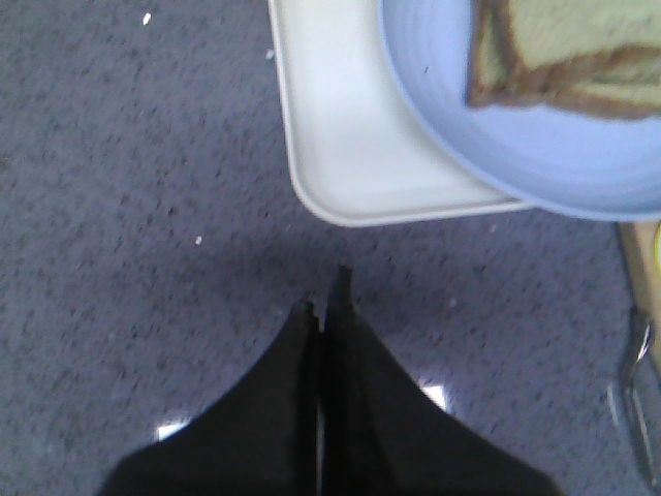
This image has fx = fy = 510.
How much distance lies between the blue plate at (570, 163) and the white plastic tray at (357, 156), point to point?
around 0.117 m
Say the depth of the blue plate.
around 0.281 m
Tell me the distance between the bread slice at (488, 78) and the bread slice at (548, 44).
around 0.032 m
